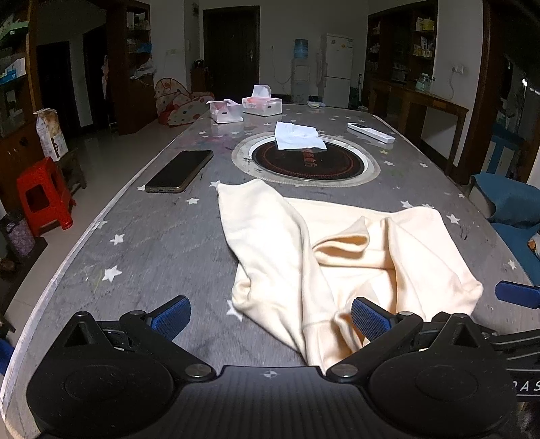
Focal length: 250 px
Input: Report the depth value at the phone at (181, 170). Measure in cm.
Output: The phone at (181, 170) has a depth from the camera of 43.6 cm.
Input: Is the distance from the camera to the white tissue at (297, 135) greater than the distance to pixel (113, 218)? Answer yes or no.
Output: Yes
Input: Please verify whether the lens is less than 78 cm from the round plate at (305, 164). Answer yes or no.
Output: Yes
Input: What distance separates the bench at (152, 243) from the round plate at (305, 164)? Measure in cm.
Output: Measured in 3D, the distance from the bench at (152, 243) to the round plate at (305, 164) is 33.2 cm.
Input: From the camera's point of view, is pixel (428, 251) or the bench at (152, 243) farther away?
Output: For the bench at (152, 243) versus pixel (428, 251), the deeper object is the bench at (152, 243).
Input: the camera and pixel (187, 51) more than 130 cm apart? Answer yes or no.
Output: Yes
